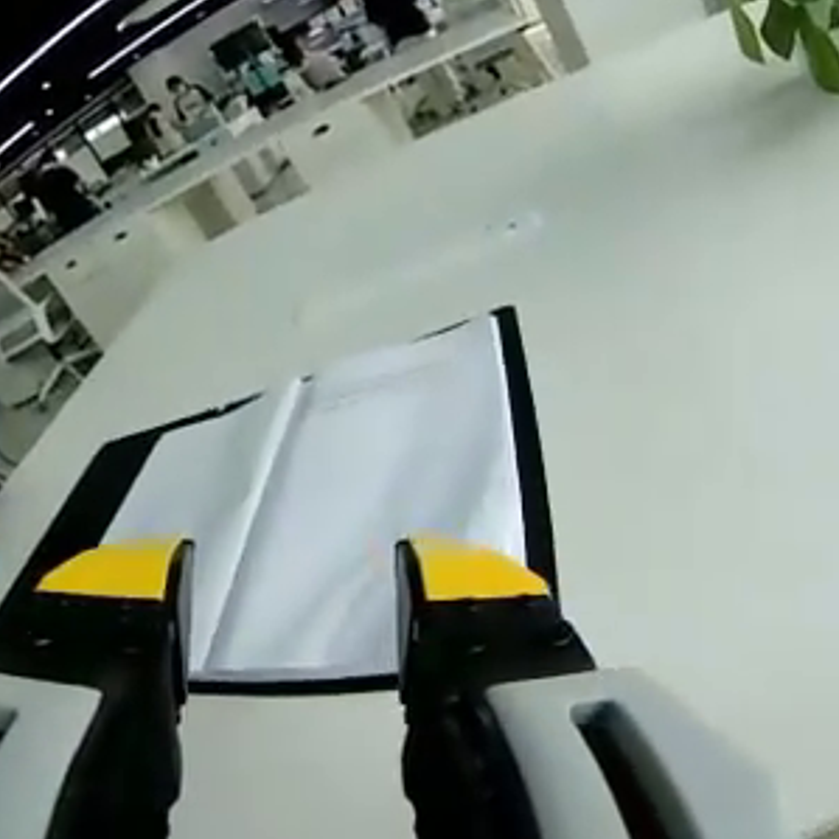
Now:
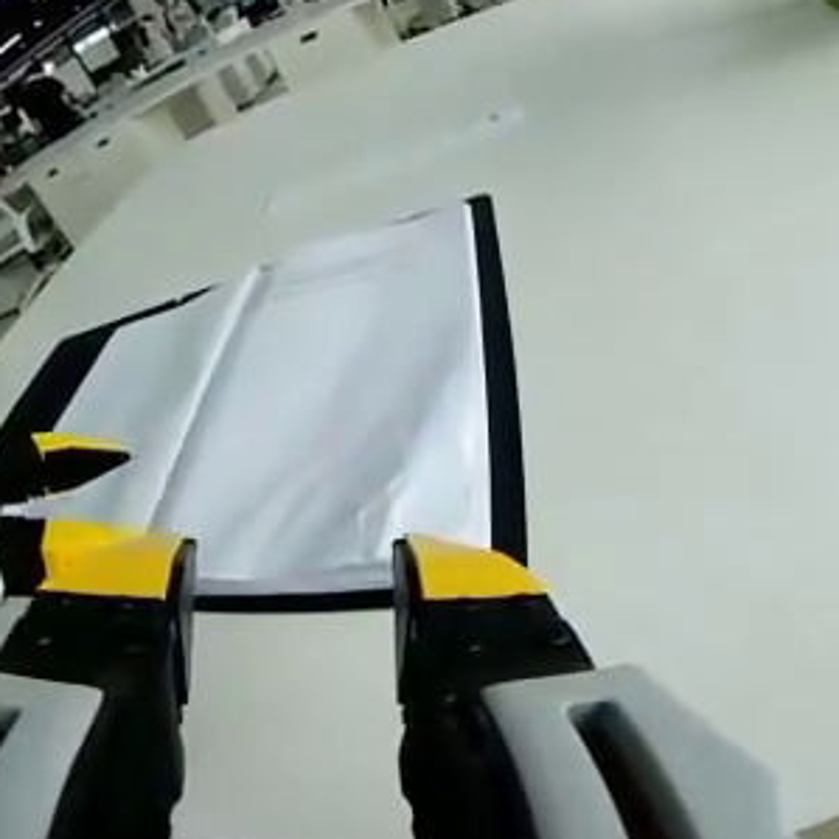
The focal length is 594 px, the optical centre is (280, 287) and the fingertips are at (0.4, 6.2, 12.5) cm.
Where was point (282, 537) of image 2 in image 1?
[345, 630]
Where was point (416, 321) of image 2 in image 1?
[455, 431]
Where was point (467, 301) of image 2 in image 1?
[499, 409]
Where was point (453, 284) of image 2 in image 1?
[486, 395]
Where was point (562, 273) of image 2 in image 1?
[589, 372]
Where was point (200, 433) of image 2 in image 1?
[261, 540]
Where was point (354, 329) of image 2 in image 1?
[398, 441]
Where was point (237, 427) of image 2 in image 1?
[295, 535]
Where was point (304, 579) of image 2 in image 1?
[369, 663]
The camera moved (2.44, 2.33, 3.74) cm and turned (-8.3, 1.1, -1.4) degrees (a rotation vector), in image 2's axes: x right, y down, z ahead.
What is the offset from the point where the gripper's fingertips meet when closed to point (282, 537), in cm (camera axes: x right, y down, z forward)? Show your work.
In image 1: (345, 630)
Lens distortion: too large to triangulate
Depth by eye ≈ 25.6 cm
Right of the camera ≈ 0.1 cm
Down from the camera ≈ 11.5 cm
From the fingertips = (right, down, depth) - fingertips = (0.1, 11.5, 25.6) - (0.4, 6.2, 12.5) = (-0.3, 5.3, 13.1) cm
Between the fingers? no
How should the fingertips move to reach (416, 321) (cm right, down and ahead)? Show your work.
In image 1: (455, 431)
Lens distortion: too large to triangulate
Depth by eye ≈ 34.5 cm
Right of the camera ≈ 8.1 cm
Down from the camera ≈ 2.0 cm
From the fingertips = (right, down, depth) - fingertips = (8.1, 2.0, 34.5) - (0.4, 6.2, 12.5) = (7.7, -4.2, 22.0) cm
Between the fingers? no
